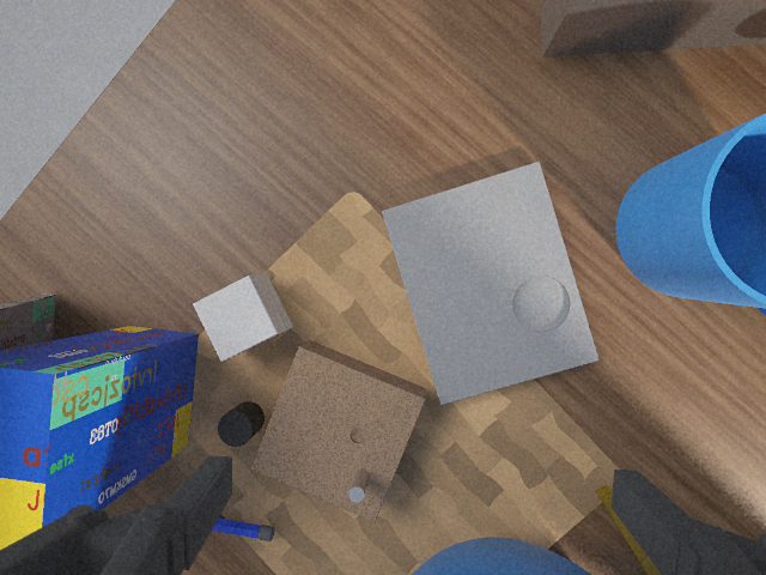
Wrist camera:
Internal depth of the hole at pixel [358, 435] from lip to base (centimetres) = 0.3
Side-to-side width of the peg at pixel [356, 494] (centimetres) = 1.0
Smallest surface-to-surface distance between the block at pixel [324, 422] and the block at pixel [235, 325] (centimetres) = 1.5
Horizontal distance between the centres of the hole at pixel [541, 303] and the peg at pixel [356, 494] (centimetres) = 16.6
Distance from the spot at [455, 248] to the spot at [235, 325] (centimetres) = 15.7
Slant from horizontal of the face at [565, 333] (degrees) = 0
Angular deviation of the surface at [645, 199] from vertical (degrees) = 1
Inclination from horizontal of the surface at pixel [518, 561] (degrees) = 78
